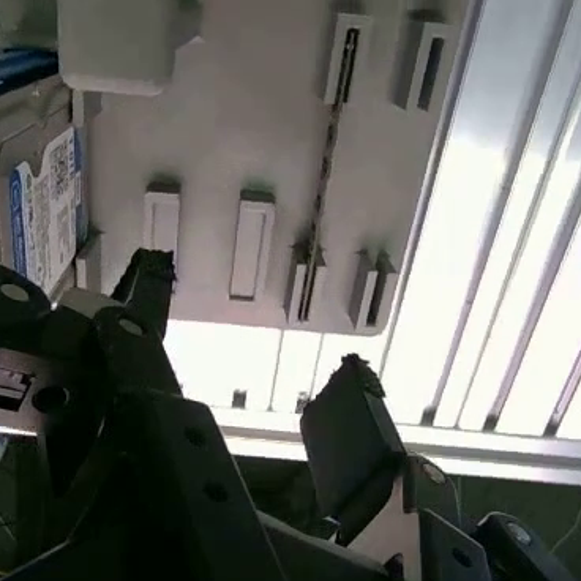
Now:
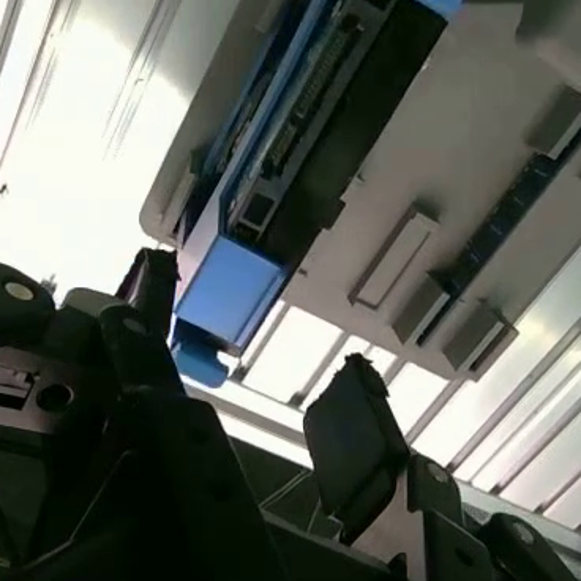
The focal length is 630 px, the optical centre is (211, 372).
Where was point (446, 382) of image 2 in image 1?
[375, 338]
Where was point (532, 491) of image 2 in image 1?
[532, 414]
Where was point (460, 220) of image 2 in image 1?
[296, 189]
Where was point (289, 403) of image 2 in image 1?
[235, 405]
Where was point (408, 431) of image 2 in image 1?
hidden
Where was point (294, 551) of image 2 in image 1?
on the gripper
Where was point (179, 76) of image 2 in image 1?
out of view
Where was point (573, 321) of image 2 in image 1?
[477, 235]
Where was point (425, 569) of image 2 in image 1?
on the gripper
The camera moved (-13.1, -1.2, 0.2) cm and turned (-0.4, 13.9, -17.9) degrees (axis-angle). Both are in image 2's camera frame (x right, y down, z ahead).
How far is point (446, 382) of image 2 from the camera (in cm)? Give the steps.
Match in image 1: (375, 338)
Lens distortion: small
Corrected for the turn = (375, 338) rotated by (0.4, -13.9, 17.9) degrees = (224, 362)
Parallax in x = 224 - 446 = -222 px
Pixels from centre = 224 - 211 = 13 px
Depth = (focal length * move right - pixels from centre * move ahead) / parallax = (630 * (-13.1) - 13 * 0.2) / (-222) = (-8253 - 2.6) / (-222) = -8255.6 / (-222) = 37.2 cm
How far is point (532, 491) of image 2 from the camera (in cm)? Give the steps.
Match in image 1: (532, 414)
Lens distortion: small
Corrected for the turn = (532, 414) rotated by (0.4, -13.9, 17.9) degrees = (335, 473)
Parallax in x = 335 - 532 = -197 px
Pixels from centre = 335 - 211 = 124 px
Depth = (focal length * move right - pixels from centre * move ahead) / parallax = (630 * (-13.1) - 124 * 0.2) / (-197) = (-8253 - 24.8) / (-197) = -8277.8 / (-197) = 42.0 cm
